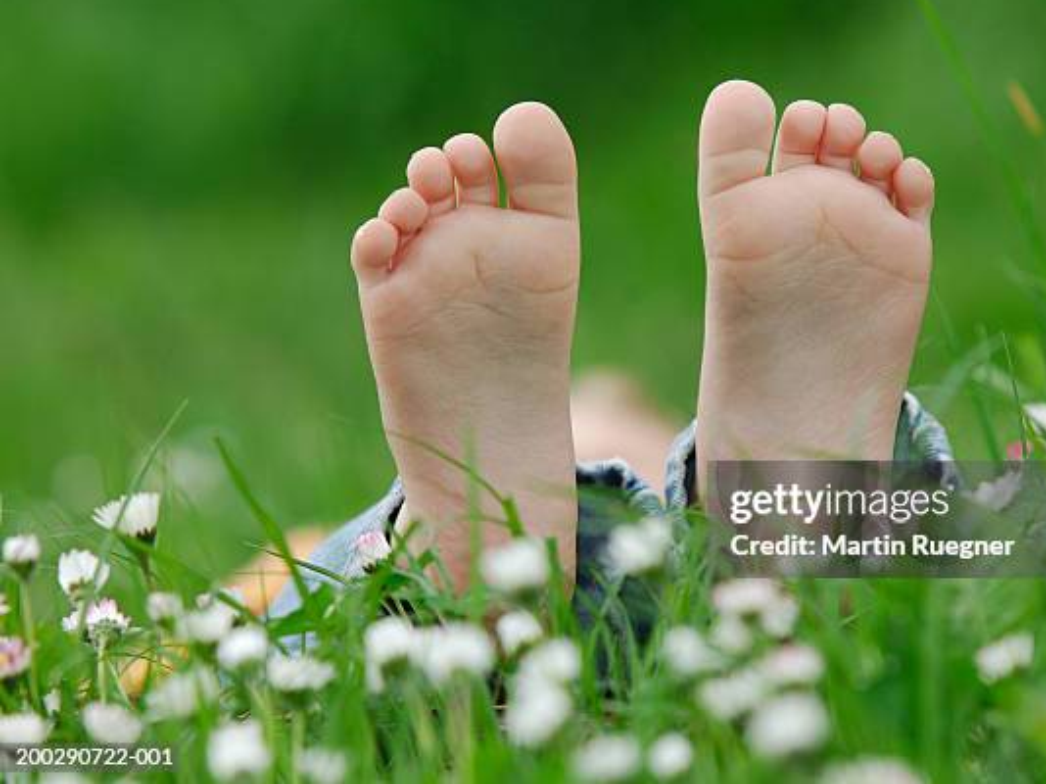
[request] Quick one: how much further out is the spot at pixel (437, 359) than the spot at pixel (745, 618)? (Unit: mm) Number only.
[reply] 200
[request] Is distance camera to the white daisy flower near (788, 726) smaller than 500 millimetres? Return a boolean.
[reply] False
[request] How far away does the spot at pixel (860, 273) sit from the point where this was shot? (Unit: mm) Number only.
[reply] 1022
